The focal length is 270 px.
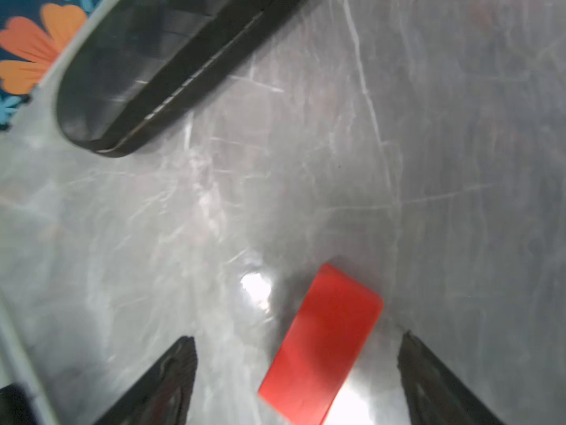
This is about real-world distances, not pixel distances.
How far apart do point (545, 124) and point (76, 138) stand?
0.690ft

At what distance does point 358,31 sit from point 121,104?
0.12 meters

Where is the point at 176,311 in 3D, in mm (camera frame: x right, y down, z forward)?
(-57, 49, 144)

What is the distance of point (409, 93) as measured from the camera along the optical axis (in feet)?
0.39

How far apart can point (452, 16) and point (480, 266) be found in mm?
104

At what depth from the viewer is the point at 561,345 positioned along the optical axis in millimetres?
102

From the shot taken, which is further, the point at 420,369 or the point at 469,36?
the point at 469,36

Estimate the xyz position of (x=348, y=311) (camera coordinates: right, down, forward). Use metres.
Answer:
(0.027, 0.037, 0.109)

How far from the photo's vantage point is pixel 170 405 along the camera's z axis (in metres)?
0.09

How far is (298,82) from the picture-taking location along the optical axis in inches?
5.24

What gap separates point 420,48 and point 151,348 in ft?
0.64

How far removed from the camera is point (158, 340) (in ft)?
0.48

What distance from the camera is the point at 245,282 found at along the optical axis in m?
0.14

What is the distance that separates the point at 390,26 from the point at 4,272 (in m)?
0.27

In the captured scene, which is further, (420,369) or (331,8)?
(331,8)

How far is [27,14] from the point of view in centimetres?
19.6

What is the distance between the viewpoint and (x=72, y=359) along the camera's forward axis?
0.16 metres

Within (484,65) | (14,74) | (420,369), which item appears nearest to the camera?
(420,369)

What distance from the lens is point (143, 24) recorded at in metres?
0.12

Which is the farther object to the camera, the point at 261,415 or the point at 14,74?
the point at 14,74

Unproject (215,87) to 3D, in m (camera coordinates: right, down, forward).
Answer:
(-0.036, -0.062, 0.139)

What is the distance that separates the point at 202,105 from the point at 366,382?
15.1cm

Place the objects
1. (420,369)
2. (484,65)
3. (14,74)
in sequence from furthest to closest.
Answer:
(14,74)
(484,65)
(420,369)
